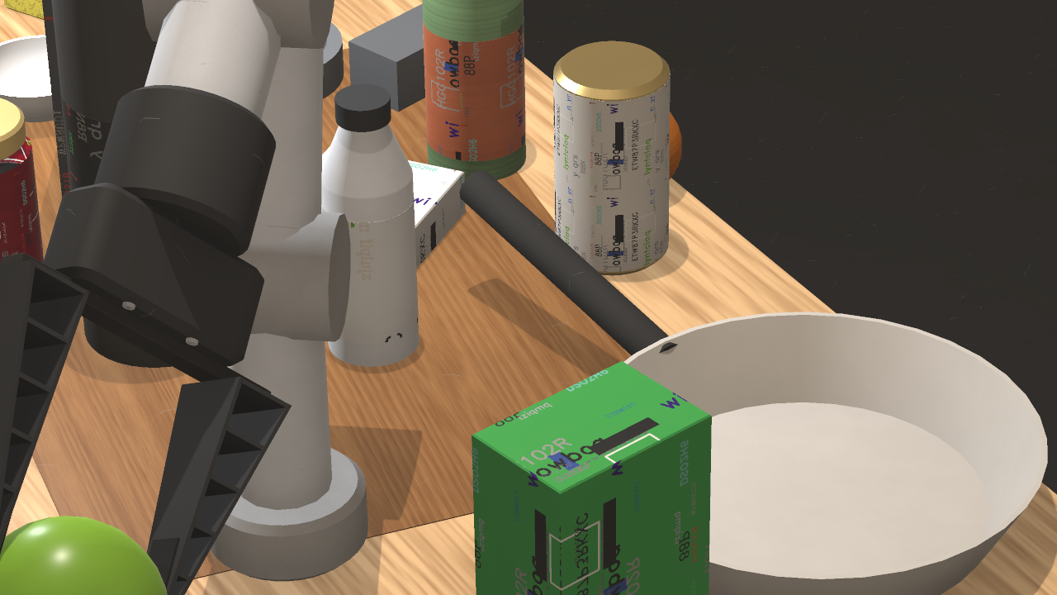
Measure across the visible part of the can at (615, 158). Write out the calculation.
True size ≈ 6.5 cm
Edge pixels: (554, 158), (669, 158)
Apparent size = 669 - 554 = 115 px
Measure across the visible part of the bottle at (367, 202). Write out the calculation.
True size ≈ 16.2 cm
Edge pixels: (363, 84), (373, 366)
Apparent size = √((373 - 363)² + (366 - 84)²) = 282 px
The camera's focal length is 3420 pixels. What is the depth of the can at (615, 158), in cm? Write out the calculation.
Distance from the camera = focal length × true size / apparent size = 3420 × 6.5 / 115 = 193.3 cm
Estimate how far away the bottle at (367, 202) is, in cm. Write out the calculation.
Distance from the camera = focal length × true size / apparent size = 3420 × 16.2 / 282 = 196.5 cm
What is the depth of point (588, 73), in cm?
192.5
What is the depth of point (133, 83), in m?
1.80
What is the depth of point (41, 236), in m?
2.02
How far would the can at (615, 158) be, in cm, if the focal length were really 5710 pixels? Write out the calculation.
Distance from the camera = focal length × true size / apparent size = 5710 × 6.5 / 115 = 322.7 cm
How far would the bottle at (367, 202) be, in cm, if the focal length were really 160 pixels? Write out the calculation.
Distance from the camera = focal length × true size / apparent size = 160 × 16.2 / 282 = 9.2 cm
